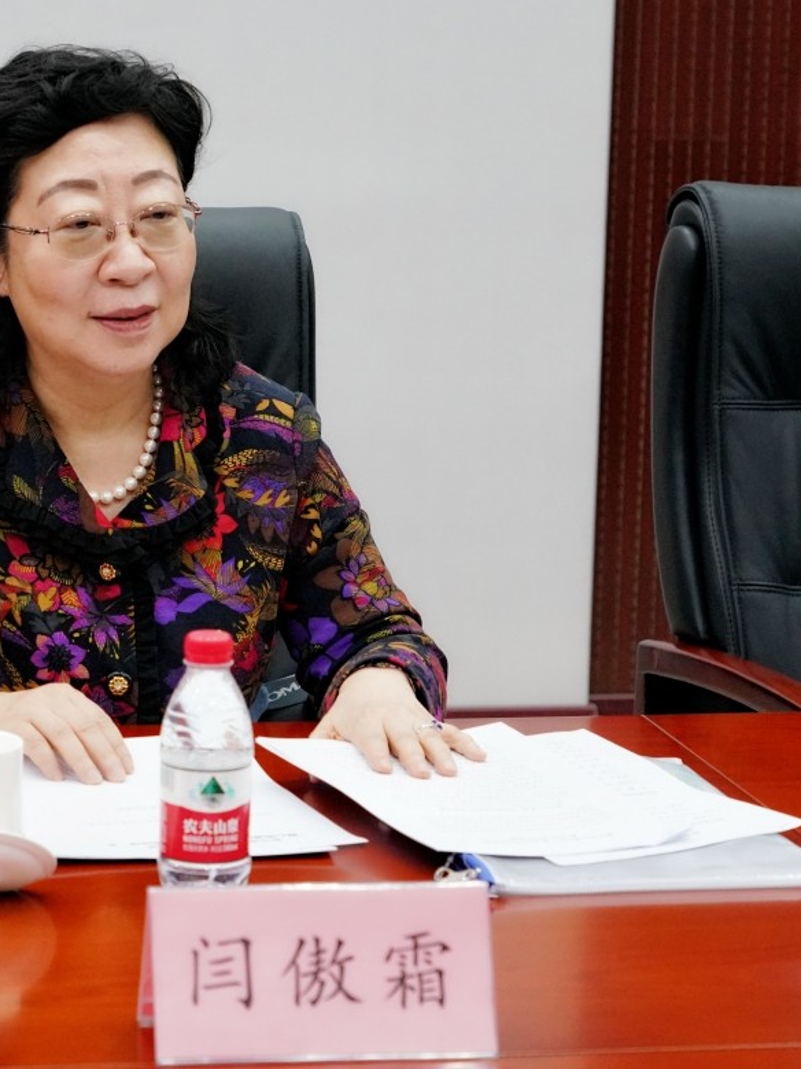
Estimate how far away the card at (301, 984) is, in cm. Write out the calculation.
Opposite edges: (150, 975), (493, 970)
Physical span ≈ 19.6 cm
Apparent span = √((493 - 150)² + (975 - 970)²) = 343 px
Focal length ≈ 3100 px
Distance from the camera = focal length · physical span / apparent span = 3100 · 19.6 / 343 = 177.1 cm
